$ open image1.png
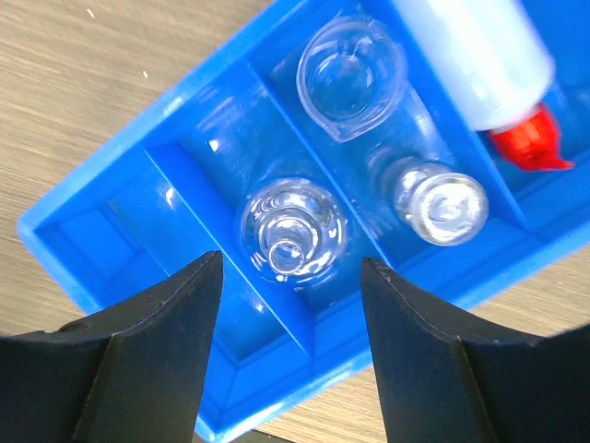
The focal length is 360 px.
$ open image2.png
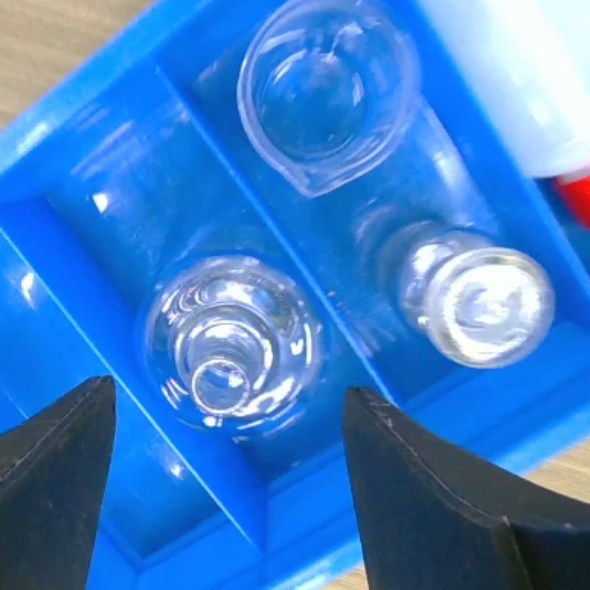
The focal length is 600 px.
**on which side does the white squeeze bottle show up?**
right

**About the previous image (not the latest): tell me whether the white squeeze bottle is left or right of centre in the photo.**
right

